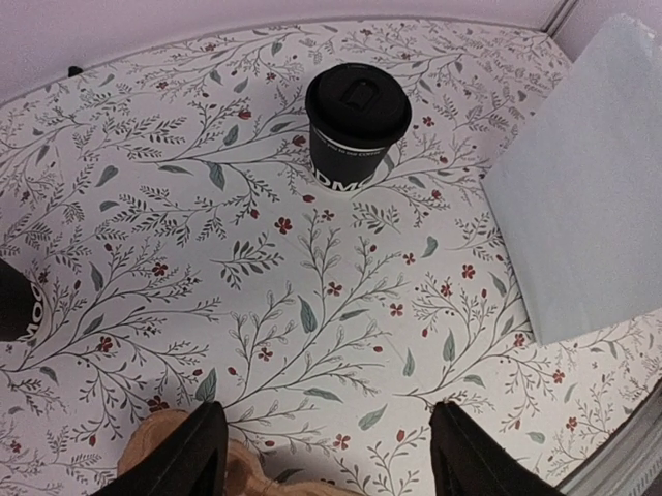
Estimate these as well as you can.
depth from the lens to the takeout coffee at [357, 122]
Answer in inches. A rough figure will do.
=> 10
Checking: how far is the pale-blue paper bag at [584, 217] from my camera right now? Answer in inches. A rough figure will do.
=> 9
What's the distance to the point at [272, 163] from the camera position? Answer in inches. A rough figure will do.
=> 14
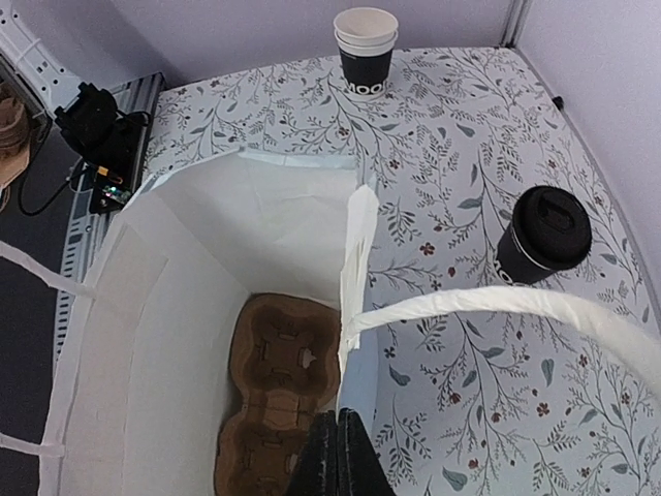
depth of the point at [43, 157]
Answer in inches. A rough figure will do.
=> 21
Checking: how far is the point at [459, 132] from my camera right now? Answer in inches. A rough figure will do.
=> 19
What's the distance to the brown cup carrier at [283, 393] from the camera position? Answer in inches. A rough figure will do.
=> 12
